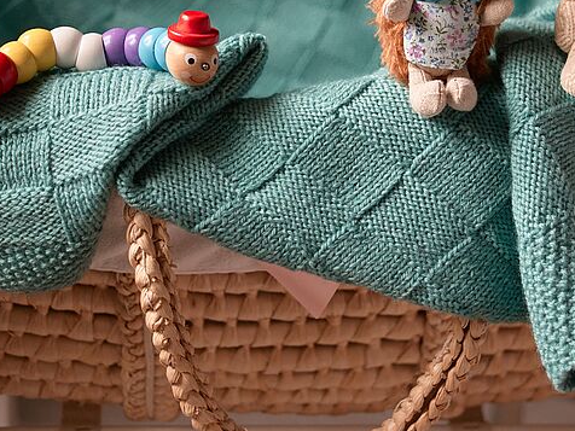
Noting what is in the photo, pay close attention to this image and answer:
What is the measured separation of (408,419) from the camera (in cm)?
85

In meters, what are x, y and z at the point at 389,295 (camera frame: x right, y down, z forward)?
(0.08, 0.06, 0.83)

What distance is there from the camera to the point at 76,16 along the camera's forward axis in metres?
1.29

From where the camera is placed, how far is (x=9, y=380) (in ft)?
3.18

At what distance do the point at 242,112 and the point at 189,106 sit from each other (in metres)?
0.04

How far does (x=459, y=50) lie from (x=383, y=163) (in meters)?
0.10

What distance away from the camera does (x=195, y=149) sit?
81 centimetres

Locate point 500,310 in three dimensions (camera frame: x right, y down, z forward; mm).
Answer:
(162, 73, 823)

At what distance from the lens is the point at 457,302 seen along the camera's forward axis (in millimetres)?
816

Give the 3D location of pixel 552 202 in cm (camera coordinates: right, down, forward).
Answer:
(19, -1, 75)

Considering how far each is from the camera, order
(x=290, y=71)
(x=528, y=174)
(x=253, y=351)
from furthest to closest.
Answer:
(x=290, y=71)
(x=253, y=351)
(x=528, y=174)

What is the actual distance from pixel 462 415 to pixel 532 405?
27 cm

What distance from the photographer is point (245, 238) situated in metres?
0.81

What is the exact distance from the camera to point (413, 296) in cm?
82

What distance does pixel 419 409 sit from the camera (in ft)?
2.80

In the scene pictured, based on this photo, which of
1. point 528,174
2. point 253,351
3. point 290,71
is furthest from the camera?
point 290,71

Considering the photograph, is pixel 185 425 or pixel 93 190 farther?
pixel 185 425

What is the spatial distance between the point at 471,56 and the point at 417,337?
0.26 metres

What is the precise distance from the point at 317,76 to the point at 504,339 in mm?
460

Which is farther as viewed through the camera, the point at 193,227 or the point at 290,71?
the point at 290,71

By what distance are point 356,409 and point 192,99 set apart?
369 millimetres

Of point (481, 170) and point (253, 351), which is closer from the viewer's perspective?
point (481, 170)

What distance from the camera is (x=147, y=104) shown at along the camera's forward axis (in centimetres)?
78
